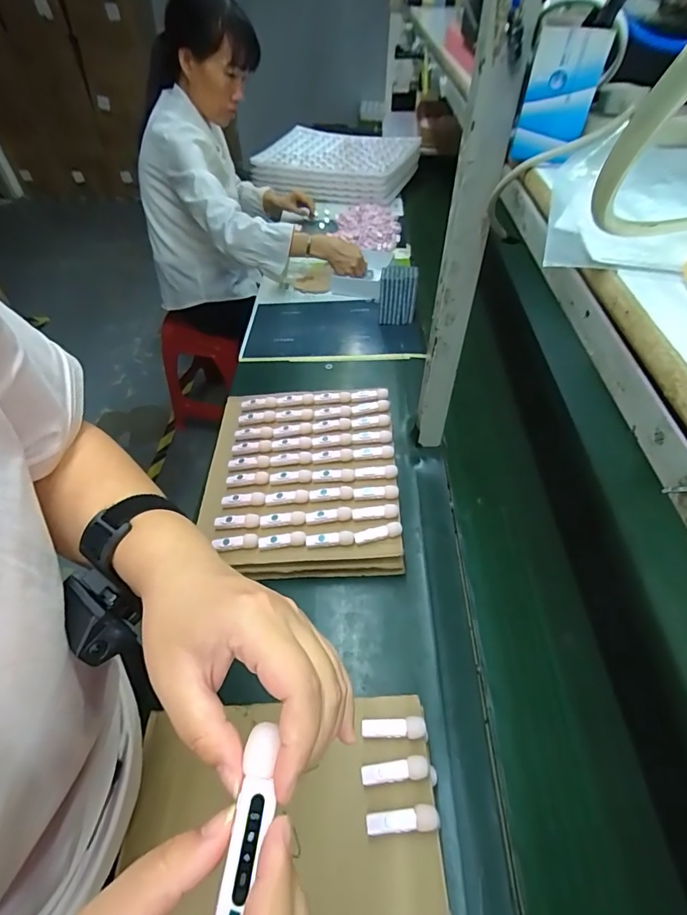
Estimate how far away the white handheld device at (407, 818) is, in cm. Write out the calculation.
Opposite edges: (365, 824), (439, 816)
True size ≈ 6.9 cm
Size in the image = √((439 − 365)² + (824 − 816)²) = 74 px
Focal length ≈ 450 px
Depth = focal length × true size / size in the image = 450 × 6.9 / 74 = 42.0 cm
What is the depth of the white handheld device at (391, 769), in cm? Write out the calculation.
Opposite edges: (360, 774), (430, 766)
True size ≈ 6.9 cm
Size in the image = √((430 − 360)² + (774 − 766)²) = 70 px
Depth = focal length × true size / size in the image = 450 × 6.9 / 70 = 44.4 cm
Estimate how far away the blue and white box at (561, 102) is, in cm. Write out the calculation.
Opposite edges: (557, 25), (518, 162)
True size ≈ 11.7 cm
Size in the image = √((557 − 518)² + (162 − 25)²) = 142 px
Depth = focal length × true size / size in the image = 450 × 11.7 / 142 = 37.1 cm
